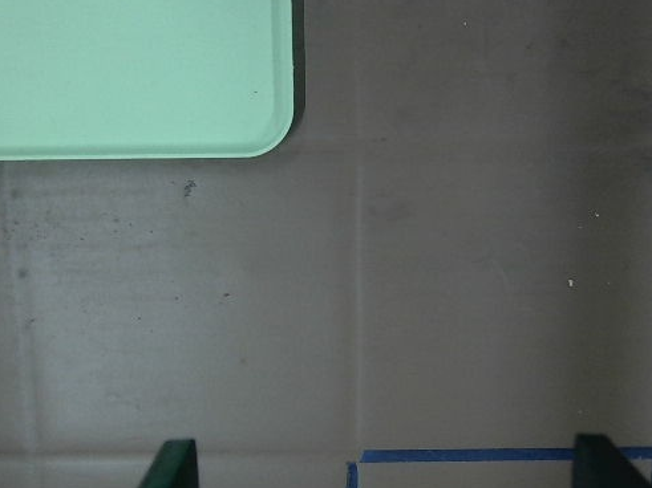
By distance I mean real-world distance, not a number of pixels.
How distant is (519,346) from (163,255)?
26.9 centimetres

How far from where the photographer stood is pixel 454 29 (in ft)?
1.366

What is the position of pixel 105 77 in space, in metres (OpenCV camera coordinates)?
(-0.151, -0.114, 0.422)

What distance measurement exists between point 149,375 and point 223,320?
0.232 feet

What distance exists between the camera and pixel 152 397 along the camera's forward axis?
0.465 metres

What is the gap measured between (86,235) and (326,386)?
0.675ft

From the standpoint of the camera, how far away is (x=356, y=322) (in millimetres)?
454

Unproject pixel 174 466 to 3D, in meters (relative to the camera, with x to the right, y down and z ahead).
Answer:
(-0.032, 0.047, 0.132)

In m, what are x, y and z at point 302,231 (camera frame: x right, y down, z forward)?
(-0.017, -0.009, 0.442)

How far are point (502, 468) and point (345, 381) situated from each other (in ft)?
0.459

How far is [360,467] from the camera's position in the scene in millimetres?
475

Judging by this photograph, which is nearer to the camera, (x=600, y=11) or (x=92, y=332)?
(x=600, y=11)

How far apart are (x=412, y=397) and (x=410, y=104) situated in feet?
0.709

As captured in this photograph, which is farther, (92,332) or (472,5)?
(92,332)

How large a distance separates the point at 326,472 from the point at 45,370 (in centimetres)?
22.4

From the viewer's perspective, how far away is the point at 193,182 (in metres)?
0.436

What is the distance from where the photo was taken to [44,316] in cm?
45.4

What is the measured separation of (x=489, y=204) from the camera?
17.24 inches

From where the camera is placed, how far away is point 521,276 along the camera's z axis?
0.447 m

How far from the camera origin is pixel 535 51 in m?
0.418
